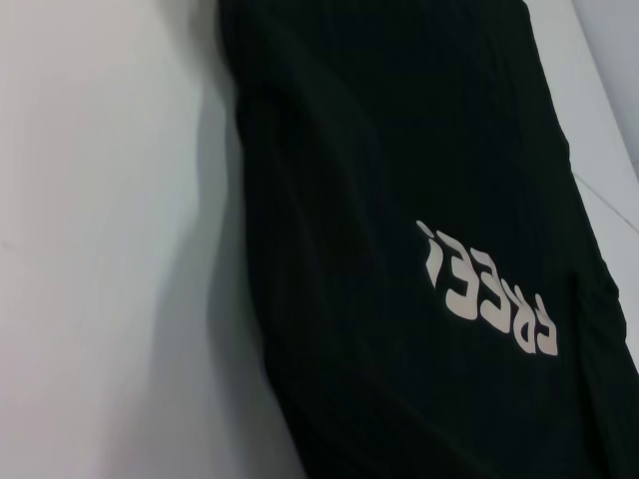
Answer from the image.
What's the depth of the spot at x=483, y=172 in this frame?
About 453 millimetres
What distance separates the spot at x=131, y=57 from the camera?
About 225 millimetres
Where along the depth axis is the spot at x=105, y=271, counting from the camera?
About 183 millimetres
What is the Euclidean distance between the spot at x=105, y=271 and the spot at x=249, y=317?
About 58 millimetres
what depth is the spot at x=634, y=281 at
About 698 millimetres
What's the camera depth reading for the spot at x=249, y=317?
About 222 millimetres
